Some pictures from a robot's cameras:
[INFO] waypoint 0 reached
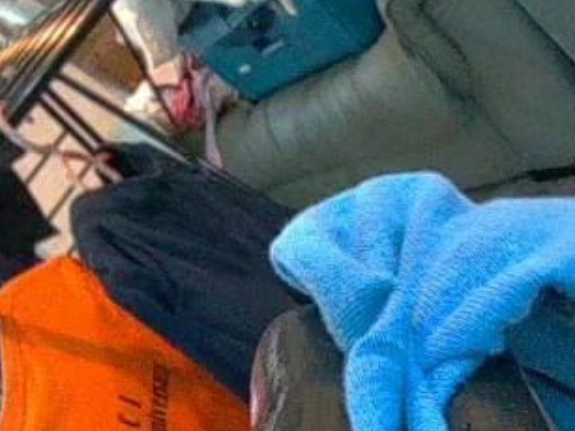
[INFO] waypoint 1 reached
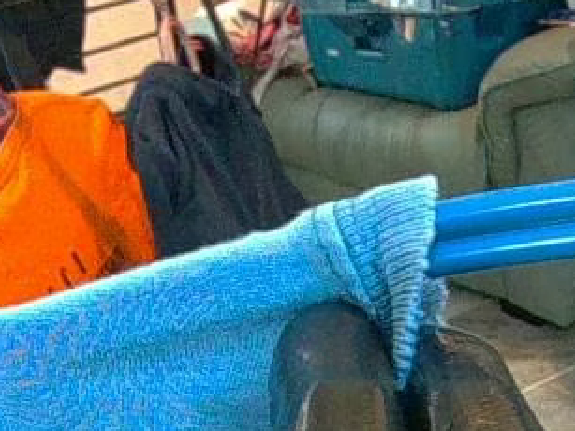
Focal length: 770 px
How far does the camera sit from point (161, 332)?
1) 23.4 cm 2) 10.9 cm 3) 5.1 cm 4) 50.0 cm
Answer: 2
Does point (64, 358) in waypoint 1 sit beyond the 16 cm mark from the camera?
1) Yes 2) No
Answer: 2
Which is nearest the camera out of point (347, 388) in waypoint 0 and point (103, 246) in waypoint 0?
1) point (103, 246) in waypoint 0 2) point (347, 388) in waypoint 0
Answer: 2
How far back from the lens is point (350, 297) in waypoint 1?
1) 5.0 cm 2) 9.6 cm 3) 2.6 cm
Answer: 2
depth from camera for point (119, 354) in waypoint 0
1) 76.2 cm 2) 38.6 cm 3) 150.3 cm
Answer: 1
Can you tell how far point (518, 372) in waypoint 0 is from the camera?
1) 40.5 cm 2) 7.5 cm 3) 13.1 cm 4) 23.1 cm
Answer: 2
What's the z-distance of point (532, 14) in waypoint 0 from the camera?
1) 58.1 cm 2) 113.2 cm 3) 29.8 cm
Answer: 2
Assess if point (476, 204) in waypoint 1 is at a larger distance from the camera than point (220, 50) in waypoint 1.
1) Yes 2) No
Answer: 2
